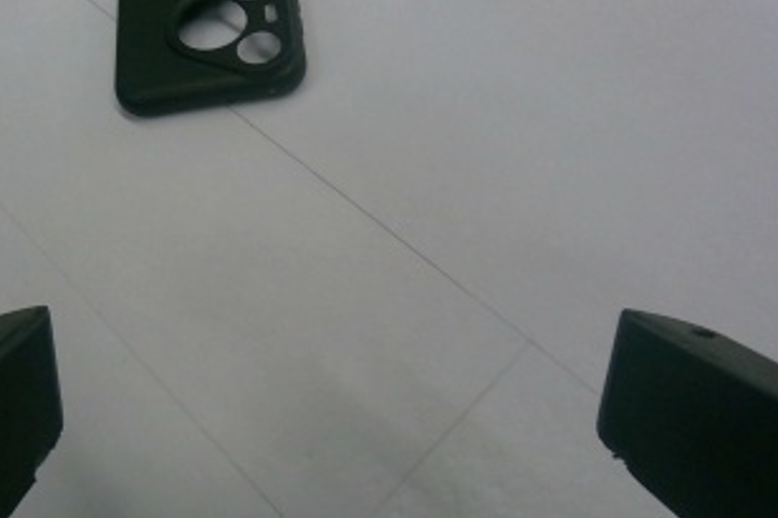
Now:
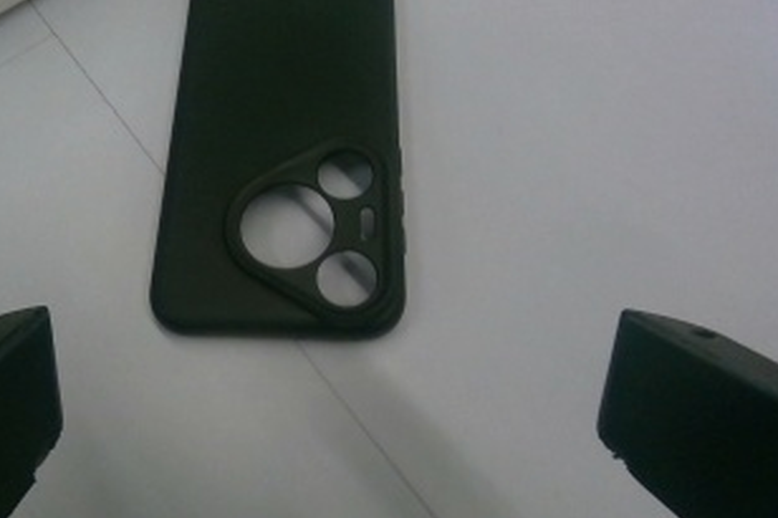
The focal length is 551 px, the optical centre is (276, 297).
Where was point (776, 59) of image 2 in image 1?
out of view
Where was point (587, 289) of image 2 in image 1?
[444, 37]
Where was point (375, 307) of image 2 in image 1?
[280, 58]
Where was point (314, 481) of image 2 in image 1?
[254, 190]
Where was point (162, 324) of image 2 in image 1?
[127, 110]
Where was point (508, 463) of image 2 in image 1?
[397, 153]
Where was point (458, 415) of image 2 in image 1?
[357, 131]
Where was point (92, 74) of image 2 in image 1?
out of view
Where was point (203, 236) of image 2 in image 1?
[149, 43]
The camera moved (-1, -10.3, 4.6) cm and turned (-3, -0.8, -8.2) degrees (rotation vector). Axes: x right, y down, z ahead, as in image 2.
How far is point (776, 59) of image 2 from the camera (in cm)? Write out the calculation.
Match in image 1: out of view, so can't triangulate
Depth by eye: about 19.0 cm
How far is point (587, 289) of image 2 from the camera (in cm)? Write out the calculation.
Match in image 1: (444, 37)
Lens distortion: small
Corrected for the turn = (444, 37) rotated by (3, 0.8, 8.2) degrees = (495, 28)
Shift in y = 28 - 289 = -261 px
Pixels from centre = 28 - 297 = -269 px
Depth = (focal length * move down - pixels from centre * move ahead) / shift = (551 * (-10.3) - (-269) * 4.6) / (-261) = (-5675.3 - (-1237.4)) / (-261) = -4437.9 / (-261) = 17.0 cm
